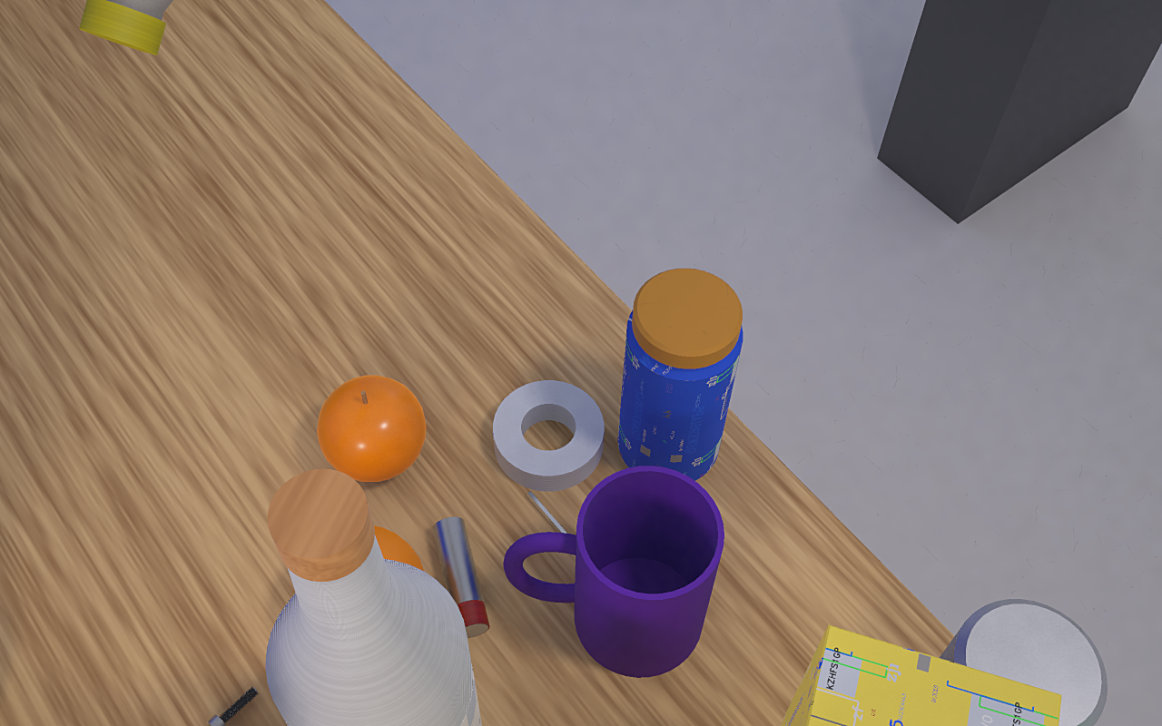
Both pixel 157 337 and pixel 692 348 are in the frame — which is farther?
pixel 157 337

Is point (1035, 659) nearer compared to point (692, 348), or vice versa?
point (1035, 659)

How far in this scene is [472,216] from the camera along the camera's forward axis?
82.9 centimetres

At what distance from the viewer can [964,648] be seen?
1.764ft

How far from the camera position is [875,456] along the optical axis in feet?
5.10

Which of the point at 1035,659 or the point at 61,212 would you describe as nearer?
the point at 1035,659

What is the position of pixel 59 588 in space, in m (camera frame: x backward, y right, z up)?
(-0.676, -0.287, -0.124)

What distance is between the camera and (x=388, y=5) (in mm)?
2014

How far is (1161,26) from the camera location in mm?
1746

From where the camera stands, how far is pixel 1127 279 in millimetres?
1721

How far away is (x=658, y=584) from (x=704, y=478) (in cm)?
7.5

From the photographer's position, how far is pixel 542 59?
6.394 ft

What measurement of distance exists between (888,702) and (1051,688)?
0.11 m

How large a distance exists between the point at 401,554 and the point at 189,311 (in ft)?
0.83

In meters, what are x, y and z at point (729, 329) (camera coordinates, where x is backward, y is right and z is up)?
(-0.611, 0.074, 0.016)

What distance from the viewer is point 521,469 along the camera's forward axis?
70.0cm

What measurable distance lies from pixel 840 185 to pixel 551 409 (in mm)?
1186
